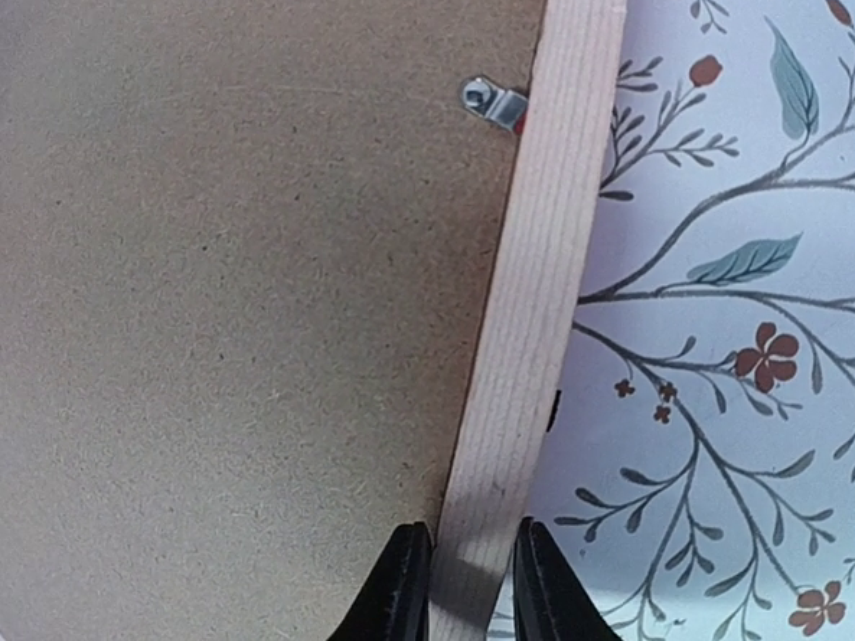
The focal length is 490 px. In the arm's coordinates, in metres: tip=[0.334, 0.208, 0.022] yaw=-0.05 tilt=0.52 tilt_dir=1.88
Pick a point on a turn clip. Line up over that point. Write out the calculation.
Turn clip: pixel (490, 101)
Where the gripper would land: (471, 542)
Offset right in the image ≈ 0.006 m
Offset up in the image ≈ 0.093 m
Image right, in the arm's axes = (cos(yaw), sin(yaw)) = (cos(-0.05), sin(-0.05)) = (0.999, -0.050)
Image up, in the arm's axes = (-sin(yaw), cos(yaw)) = (0.050, 0.999)
Move = offset right * image right + offset up * image up = 0.006 * (0.999, -0.050) + 0.093 * (0.050, 0.999) = (0.011, 0.093) m
New position = tip + move = (0.334, 0.208) + (0.011, 0.093) = (0.345, 0.301) m
Length of the move = sqrt(0.011^2 + 0.093^2) = 0.094 m
Already lined up (within 0.02 m)? 0.094 >= 0.02, so no
